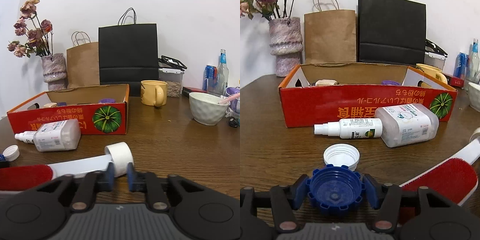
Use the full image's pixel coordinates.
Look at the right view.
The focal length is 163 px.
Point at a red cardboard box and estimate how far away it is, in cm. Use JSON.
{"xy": [359, 105], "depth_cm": 24.5}
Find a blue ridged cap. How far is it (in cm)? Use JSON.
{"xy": [334, 193], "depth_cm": 13.8}
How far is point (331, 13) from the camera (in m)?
0.48
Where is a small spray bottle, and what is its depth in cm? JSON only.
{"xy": [352, 128], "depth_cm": 21.8}
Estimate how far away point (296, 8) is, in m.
0.51
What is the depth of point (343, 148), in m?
0.19
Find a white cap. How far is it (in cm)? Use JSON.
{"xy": [341, 156], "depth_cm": 18.2}
